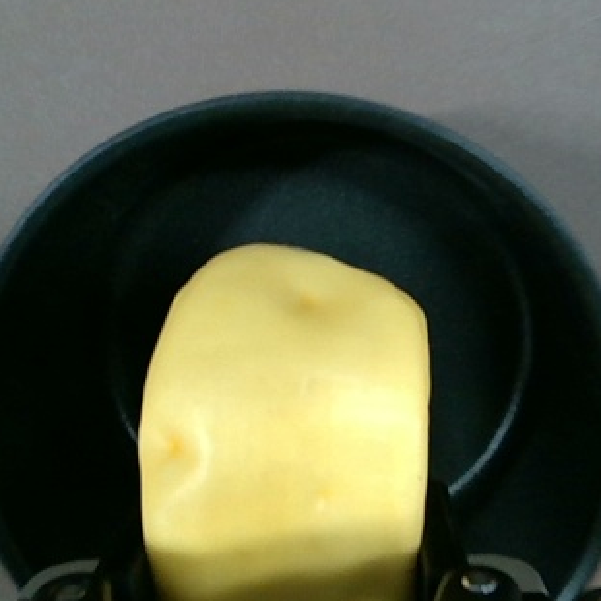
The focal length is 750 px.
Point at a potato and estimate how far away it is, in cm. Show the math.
Position in the image: (285, 408)
Opposite edges: (142, 475), (425, 475)
Size in pixels = 425 − 142 = 283 px
Actual size ≈ 4.9 cm
Distance = focal length × actual size / size in pixels = 750 × 4.9 / 283 = 13.0 cm
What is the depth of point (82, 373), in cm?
25.1
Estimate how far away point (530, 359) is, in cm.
26.4
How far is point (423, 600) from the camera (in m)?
0.13
